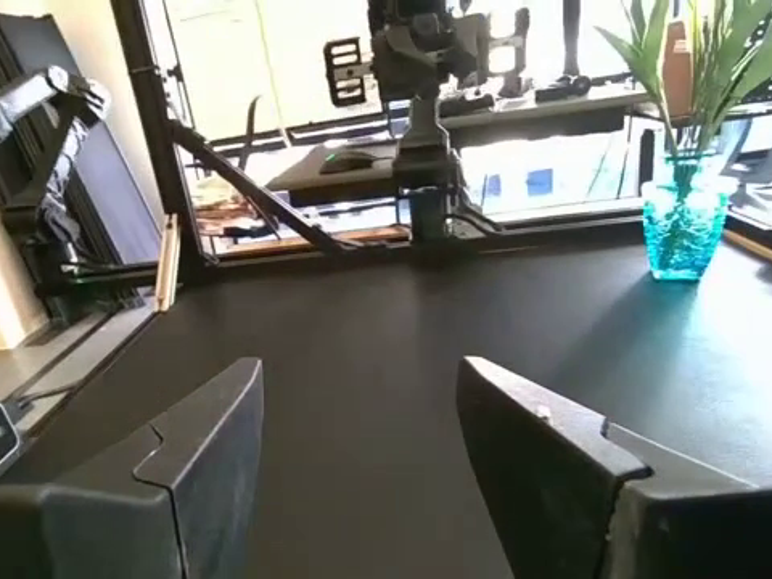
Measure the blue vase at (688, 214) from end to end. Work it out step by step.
Real size ≈ 12.8 cm
Endpoints: (686, 155), (691, 281)
Size in pixels = √((691 - 686)² + (281 - 155)²) = 126 px
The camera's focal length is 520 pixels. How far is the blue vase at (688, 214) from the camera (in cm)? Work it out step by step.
Depth = focal length × real size / size in pixels = 520 × 12.8 / 126 = 52.8 cm
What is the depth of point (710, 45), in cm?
48.1
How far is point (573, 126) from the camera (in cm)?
101.0
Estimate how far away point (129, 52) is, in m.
0.68
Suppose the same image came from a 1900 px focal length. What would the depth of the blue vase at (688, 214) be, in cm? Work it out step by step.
Depth = focal length × real size / size in pixels = 1900 × 12.8 / 126 = 193.0 cm
